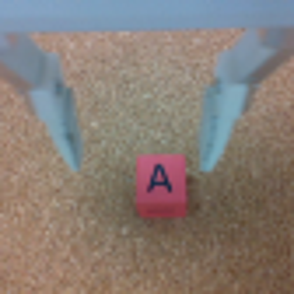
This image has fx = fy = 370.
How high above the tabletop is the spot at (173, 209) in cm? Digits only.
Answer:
1.8
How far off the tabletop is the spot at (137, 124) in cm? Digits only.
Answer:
0.0
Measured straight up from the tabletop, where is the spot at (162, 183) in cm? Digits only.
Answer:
3.3
